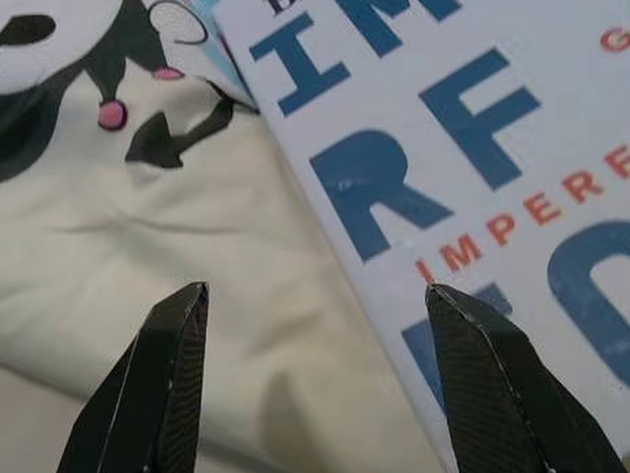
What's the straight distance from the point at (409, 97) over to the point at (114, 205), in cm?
I'd say 9.2 centimeters.
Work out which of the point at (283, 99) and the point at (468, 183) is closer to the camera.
The point at (468, 183).
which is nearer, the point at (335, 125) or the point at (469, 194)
Looks like the point at (469, 194).
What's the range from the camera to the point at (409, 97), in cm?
It's roughly 16.2 centimeters from the lens.
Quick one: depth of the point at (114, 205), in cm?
Close to 16.4 centimeters.
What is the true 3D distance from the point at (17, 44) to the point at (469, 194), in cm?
Around 15.9 centimeters, point to point.
